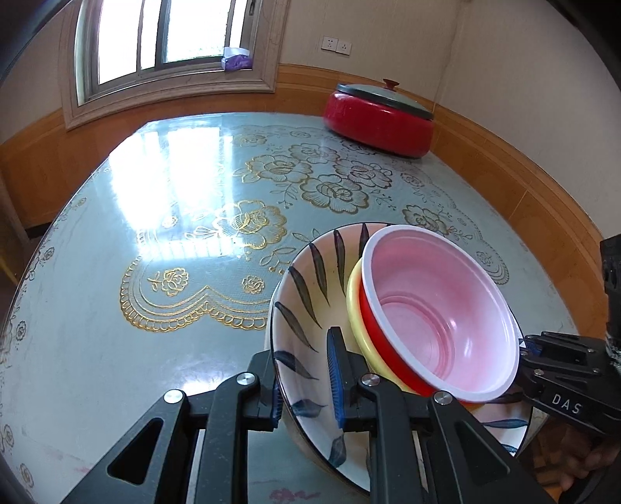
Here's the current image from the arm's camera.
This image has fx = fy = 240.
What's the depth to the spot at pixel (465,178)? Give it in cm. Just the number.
119.8
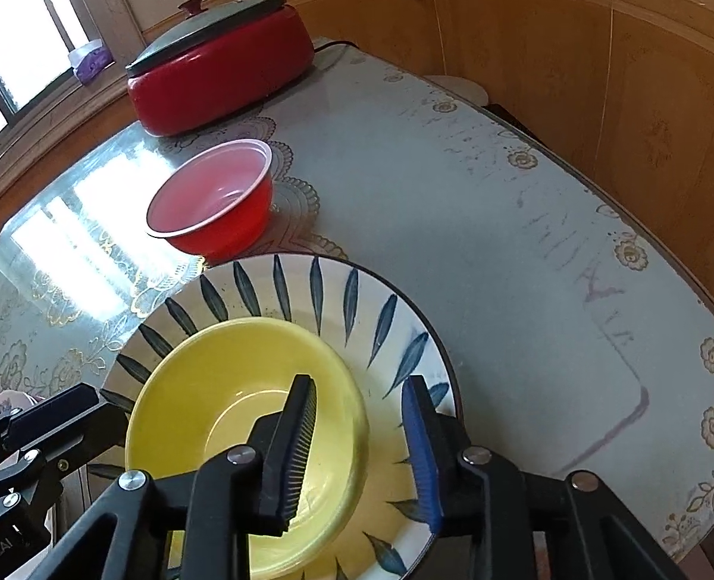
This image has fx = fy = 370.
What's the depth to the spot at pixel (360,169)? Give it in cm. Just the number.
31.8
